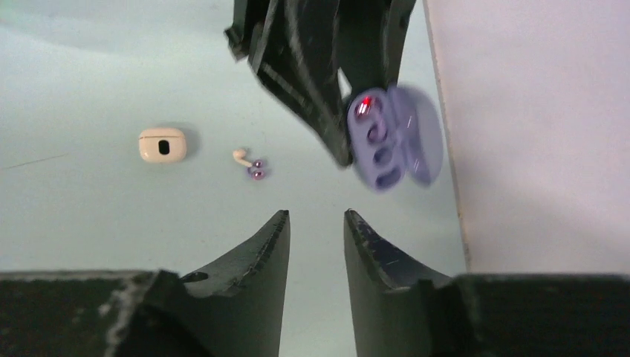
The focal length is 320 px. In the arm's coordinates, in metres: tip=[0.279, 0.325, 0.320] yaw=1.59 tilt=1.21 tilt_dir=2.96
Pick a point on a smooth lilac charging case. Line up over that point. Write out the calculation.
Smooth lilac charging case: pixel (394, 129)
Where the gripper would land: (202, 250)
Error right in the picture ≈ 0.045 m
Error up in the picture ≈ 0.051 m
Picture right, in the arm's axes = (cos(yaw), sin(yaw)) = (cos(1.59), sin(1.59)) = (-0.019, 1.000)
Picture up, in the arm's axes = (-sin(yaw), cos(yaw)) = (-1.000, -0.019)
Move = error right * picture right + error up * picture up = 0.045 * (-0.019, 1.000) + 0.051 * (-1.000, -0.019) = (-0.052, 0.044) m
New position = tip + move = (0.279, 0.325) + (-0.052, 0.044) = (0.227, 0.369) m
Distance to move = sqrt((-0.052)^2 + 0.044^2) = 0.068 m
Lined up before moving (within 0.02 m)? 0.068 >= 0.02, so no
